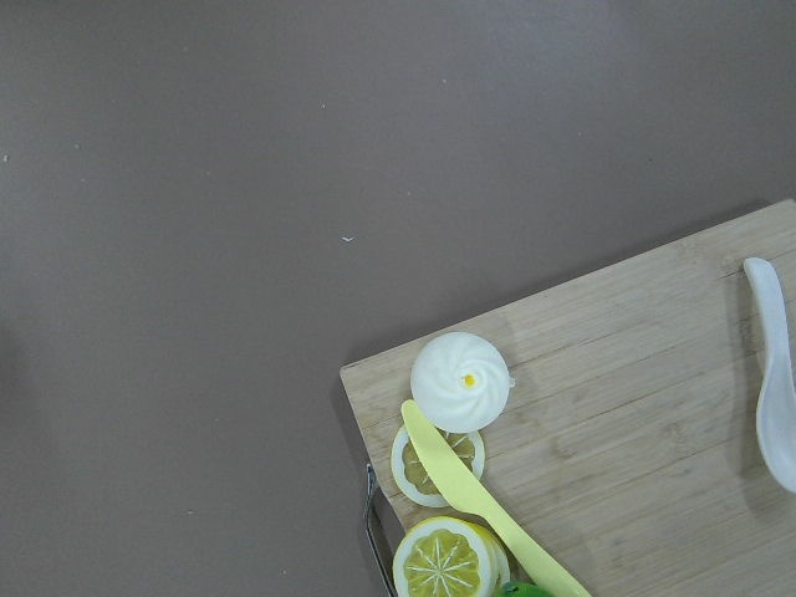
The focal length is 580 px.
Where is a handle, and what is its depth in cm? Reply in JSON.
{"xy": [761, 274], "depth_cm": 37.3}
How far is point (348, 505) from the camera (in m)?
0.367
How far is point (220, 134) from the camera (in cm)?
39.3
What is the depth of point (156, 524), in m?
0.360
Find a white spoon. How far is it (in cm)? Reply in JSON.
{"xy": [777, 397], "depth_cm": 36.4}
